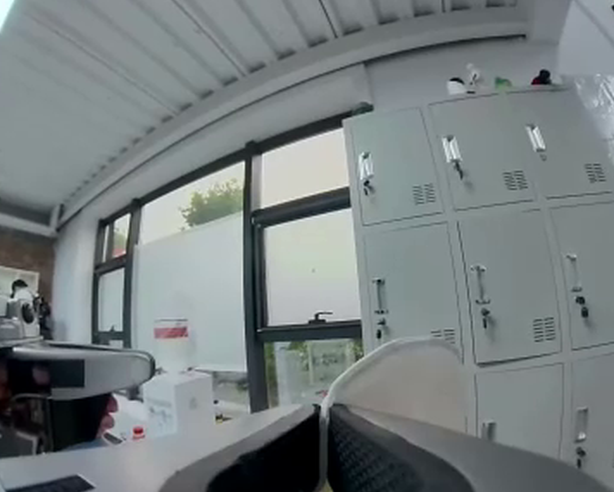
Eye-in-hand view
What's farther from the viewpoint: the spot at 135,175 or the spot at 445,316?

spot at 135,175

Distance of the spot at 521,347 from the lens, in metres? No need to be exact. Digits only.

0.6

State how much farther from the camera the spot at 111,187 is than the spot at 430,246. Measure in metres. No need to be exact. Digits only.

2.0

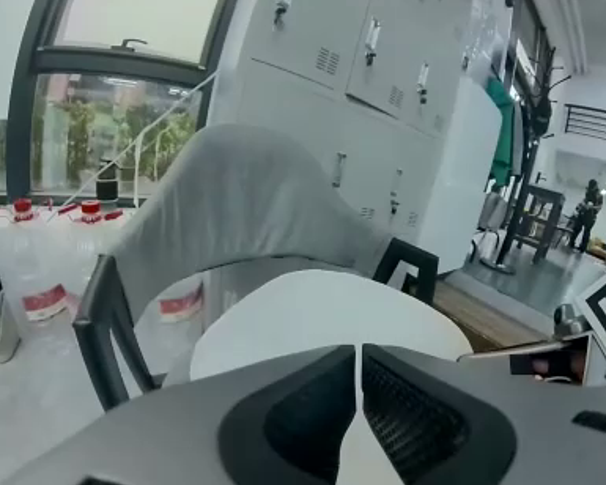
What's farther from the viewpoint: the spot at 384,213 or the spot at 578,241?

spot at 578,241

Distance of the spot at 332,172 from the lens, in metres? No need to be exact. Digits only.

0.7

